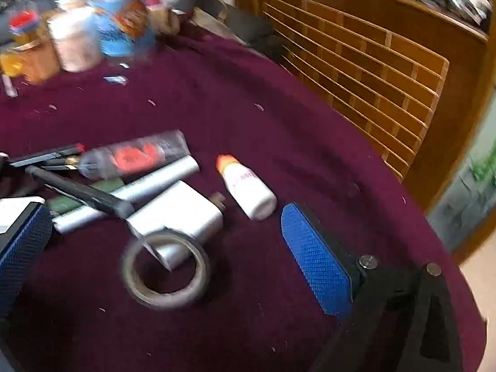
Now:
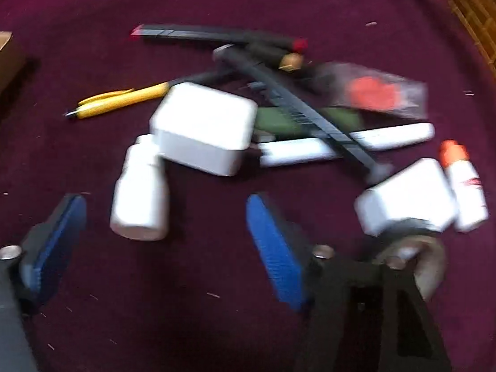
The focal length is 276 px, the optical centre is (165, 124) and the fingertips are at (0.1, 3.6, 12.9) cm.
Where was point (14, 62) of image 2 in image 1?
out of view
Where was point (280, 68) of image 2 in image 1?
[68, 168]
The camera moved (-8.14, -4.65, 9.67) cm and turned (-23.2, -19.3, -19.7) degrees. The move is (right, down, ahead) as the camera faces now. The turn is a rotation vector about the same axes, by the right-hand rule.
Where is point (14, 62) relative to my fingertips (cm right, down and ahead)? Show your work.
Same point in image 1: out of view, so can't triangulate
Estimated depth ≈ 24.3 cm
Right of the camera ≈ -15.2 cm
Down from the camera ≈ -6.2 cm
From the fingertips = (right, down, depth) - fingertips = (-15.2, -6.2, 24.3) - (0.1, 3.6, 12.9) = (-15.3, -9.8, 11.4) cm
Between the fingers? no
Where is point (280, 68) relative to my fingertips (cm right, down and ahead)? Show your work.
Same point in image 1: (68, 168)
Lens distortion: too large to triangulate
Estimated depth ≈ 18.0 cm
Right of the camera ≈ 8.1 cm
Down from the camera ≈ -3.9 cm
From the fingertips = (right, down, depth) - fingertips = (8.1, -3.9, 18.0) - (0.1, 3.6, 12.9) = (8.0, -7.5, 5.1) cm
Between the fingers? no
